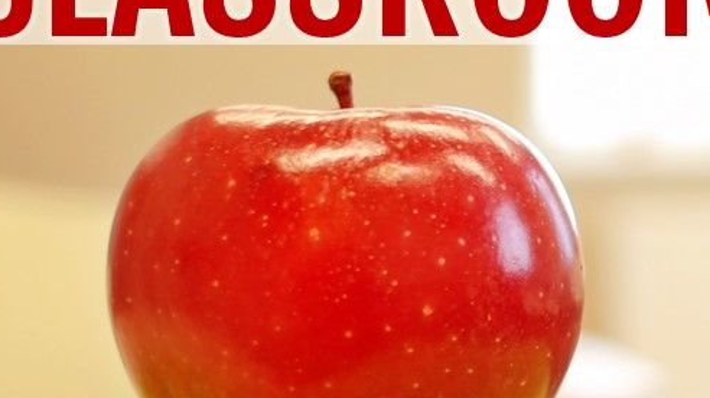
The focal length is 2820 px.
the red apple z distance from camera:
47.7 cm
